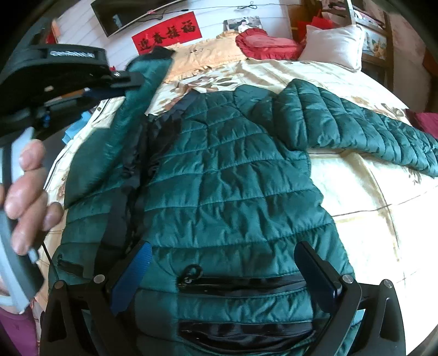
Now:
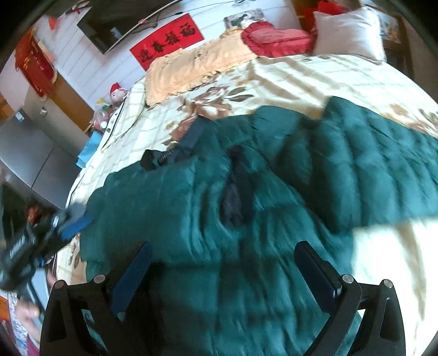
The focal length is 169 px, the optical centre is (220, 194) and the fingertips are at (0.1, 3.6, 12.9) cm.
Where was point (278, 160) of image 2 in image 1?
[250, 112]
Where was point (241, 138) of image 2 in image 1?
[224, 102]
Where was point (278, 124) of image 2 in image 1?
[253, 94]
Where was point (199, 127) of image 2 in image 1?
[192, 97]
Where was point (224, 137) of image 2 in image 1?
[212, 102]
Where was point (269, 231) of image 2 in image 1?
[243, 150]
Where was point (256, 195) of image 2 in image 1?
[233, 129]
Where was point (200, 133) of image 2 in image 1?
[192, 100]
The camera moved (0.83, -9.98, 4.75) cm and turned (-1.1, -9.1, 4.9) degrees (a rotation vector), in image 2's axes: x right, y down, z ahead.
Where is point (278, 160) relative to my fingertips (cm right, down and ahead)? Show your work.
Same point in image 1: (250, 112)
Lens distortion: too large to triangulate
Depth by eye: about 17.9 cm
Right of the camera: about 6.5 cm
Down from the camera: about -3.8 cm
Offset = (right, down, depth) - fingertips = (6.5, -3.8, 17.9) - (0.1, 3.6, 12.9) = (6.4, -7.4, 5.0) cm
Between the fingers? no
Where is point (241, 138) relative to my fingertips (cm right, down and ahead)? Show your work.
Same point in image 1: (224, 102)
Lens distortion: too large to triangulate
Depth by eye: about 22.5 cm
Right of the camera: about 2.9 cm
Down from the camera: about -7.8 cm
Offset = (right, down, depth) - fingertips = (2.9, -7.8, 22.5) - (0.1, 3.6, 12.9) = (2.8, -11.4, 9.6) cm
Between the fingers? no
